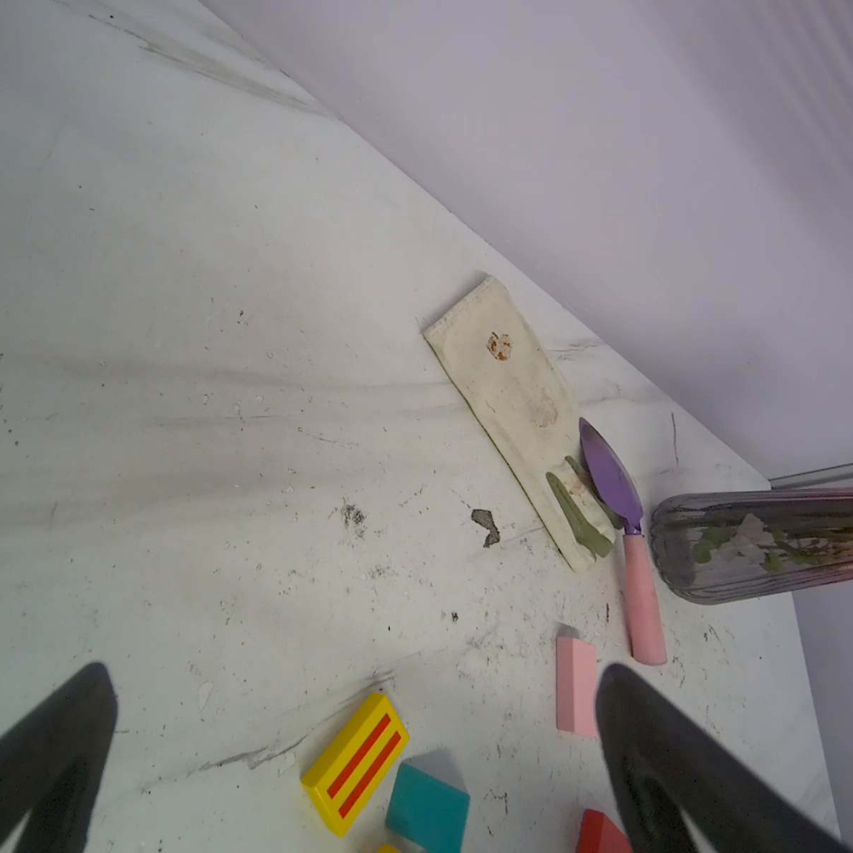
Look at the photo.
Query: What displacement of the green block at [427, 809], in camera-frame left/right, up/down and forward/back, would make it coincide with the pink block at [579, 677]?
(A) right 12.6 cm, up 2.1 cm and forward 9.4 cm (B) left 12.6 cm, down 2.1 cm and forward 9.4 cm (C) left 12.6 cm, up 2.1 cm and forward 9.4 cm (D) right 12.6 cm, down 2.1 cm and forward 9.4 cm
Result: A
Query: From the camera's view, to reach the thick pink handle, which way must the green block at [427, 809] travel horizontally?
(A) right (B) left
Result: A
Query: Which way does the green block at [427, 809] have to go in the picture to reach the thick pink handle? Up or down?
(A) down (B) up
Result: B
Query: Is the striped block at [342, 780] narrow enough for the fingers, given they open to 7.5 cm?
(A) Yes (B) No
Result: A
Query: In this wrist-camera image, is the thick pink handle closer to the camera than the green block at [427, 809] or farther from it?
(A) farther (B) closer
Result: A
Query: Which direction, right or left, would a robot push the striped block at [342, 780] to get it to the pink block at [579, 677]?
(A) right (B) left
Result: A
